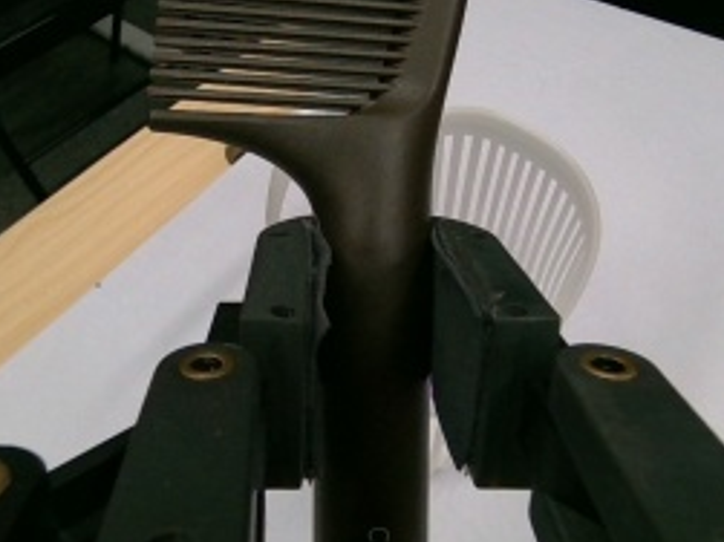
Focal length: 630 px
Depth to the brown comb near (373, 185), please. (Unit: inches) Digits only. -> 3.9
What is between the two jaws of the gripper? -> The handle of a dark brown comb is between the jaws.
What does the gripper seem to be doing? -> Holding or moving a comb
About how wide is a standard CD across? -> A standard CD is about 12 centimetres across.
Tell me the distance between the camera and the spot at (563, 485). (Unit: inches) Digits only. -> 3.0
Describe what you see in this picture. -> A dark gripper holds a dark brown comb by its handle, with the teeth pointing to the left. Behind it are a plain white surface, a pale slatted object with a rounded rim, and a strip of light wood. The upper left corner is dark.
What distance separates the spot at (390, 53) from the camera? (Unit: inches) Digits only. -> 4.0
how far past the spot at (595, 407) is the spot at (237, 136), depth-wise
(Unit: inches) Digits only. -> 1.3
